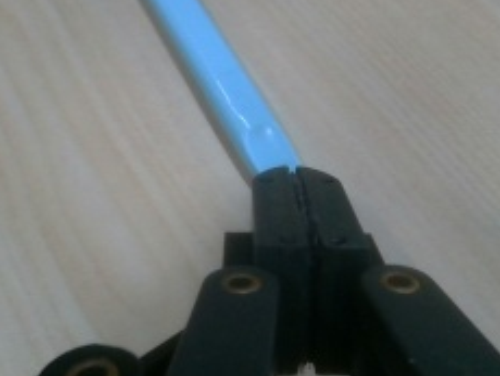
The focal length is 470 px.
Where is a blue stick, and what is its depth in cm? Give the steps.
Position in the image: (194, 48)
Edge pixels: (179, 52), (216, 28)
Span in the image = sqrt((216 - 179)^2 + (52 - 28)^2) = 44 px
Physical span: about 1.2 cm
Distance = focal length * physical span / span in the image = 470 * 1.2 / 44 = 12.8 cm
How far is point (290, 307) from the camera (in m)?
0.074
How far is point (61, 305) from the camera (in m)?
0.106
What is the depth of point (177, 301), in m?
0.107
